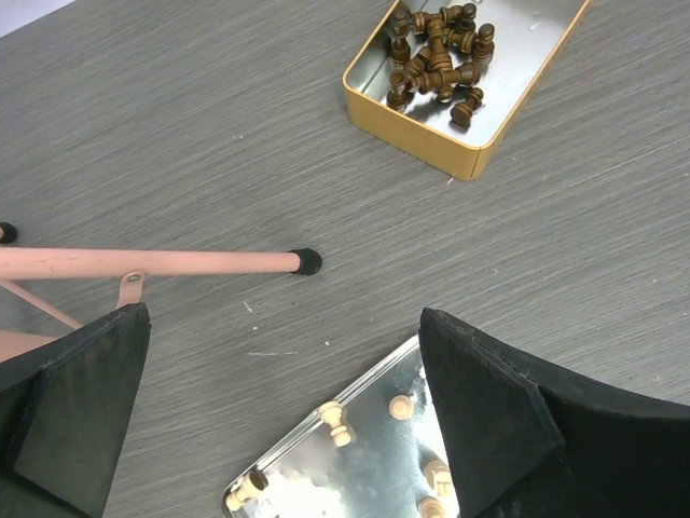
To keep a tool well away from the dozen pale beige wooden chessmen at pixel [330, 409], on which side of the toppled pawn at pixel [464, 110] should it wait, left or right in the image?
Right
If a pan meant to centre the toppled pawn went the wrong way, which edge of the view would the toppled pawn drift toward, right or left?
Right
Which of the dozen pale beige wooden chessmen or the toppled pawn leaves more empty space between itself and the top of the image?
The dozen pale beige wooden chessmen
